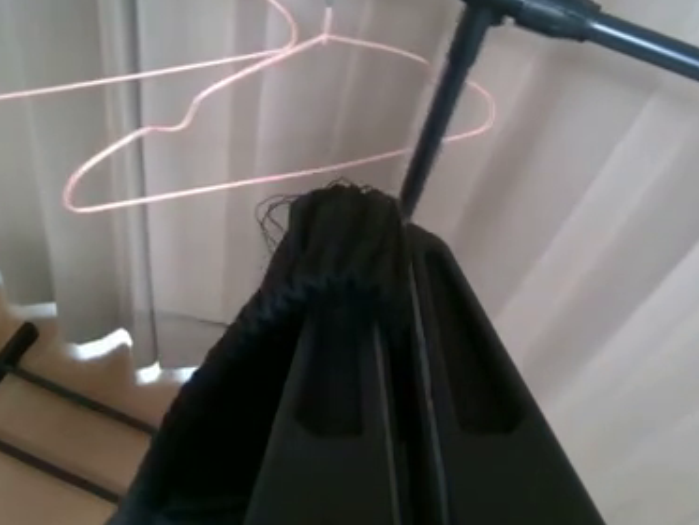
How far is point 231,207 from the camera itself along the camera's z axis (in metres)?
1.053

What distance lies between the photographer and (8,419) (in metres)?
1.319

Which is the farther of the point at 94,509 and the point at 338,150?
the point at 94,509

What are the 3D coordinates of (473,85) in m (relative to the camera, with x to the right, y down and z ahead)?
(0.143, -0.205, 0.710)

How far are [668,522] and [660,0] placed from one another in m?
1.067

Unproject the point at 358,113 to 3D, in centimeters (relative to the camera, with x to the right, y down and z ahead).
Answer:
(1.2, -20.2, 83.0)

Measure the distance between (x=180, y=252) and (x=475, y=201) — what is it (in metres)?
0.570

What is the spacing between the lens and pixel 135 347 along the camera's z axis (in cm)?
137.0

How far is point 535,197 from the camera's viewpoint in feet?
2.627

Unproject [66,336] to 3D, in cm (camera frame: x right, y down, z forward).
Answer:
(-67.5, 17.7, 143.4)

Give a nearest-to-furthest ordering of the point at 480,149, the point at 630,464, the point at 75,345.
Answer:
the point at 480,149
the point at 630,464
the point at 75,345

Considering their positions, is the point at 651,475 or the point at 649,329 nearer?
the point at 649,329

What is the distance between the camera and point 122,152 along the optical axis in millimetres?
959

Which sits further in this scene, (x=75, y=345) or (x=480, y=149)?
(x=75, y=345)

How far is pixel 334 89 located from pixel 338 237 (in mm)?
751

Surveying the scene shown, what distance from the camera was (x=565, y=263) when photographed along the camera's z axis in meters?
0.857

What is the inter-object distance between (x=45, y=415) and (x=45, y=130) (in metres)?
0.684

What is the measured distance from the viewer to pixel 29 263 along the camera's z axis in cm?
133.9

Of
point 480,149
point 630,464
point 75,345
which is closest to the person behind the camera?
point 480,149

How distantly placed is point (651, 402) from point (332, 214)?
1.038 m

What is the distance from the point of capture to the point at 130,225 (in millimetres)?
1074

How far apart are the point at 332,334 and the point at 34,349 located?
5.120 feet

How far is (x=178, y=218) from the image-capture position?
1065 mm
